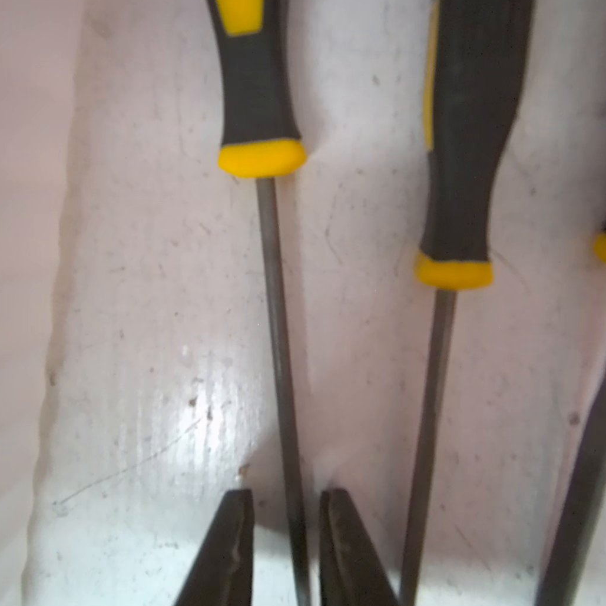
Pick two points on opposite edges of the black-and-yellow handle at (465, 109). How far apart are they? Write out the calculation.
Actual size ≈ 1.5 cm
Edges: (424, 104), (514, 115)
Size in pixels = sqrt((514 - 424)^2 + (115 - 104)^2) = 91 px
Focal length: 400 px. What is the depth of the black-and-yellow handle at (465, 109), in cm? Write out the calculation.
Distance from the camera = focal length * actual size / size in pixels = 400 * 1.5 / 91 = 6.6 cm
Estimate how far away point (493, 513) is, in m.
0.093
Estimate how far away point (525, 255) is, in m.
0.082
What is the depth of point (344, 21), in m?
0.079
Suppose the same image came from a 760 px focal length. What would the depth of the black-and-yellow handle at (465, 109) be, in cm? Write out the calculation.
Distance from the camera = focal length * actual size / size in pixels = 760 * 1.5 / 91 = 12.5 cm
